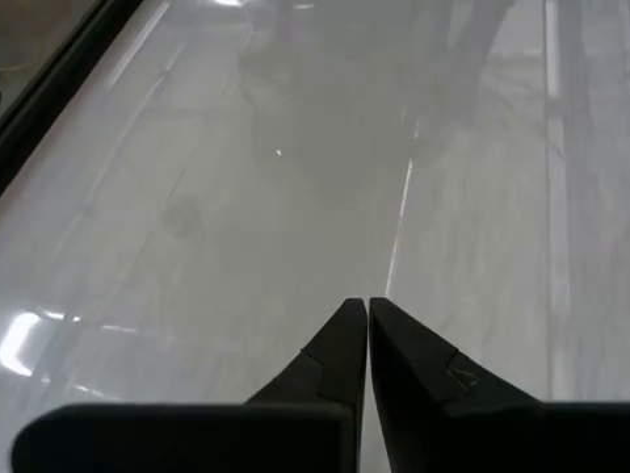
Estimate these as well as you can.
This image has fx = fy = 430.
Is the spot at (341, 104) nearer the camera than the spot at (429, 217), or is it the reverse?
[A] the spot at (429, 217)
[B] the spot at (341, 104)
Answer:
A
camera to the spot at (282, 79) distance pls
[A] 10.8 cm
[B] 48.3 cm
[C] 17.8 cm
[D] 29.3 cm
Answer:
D
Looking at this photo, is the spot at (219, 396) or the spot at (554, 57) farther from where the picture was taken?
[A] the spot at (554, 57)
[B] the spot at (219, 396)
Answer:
A
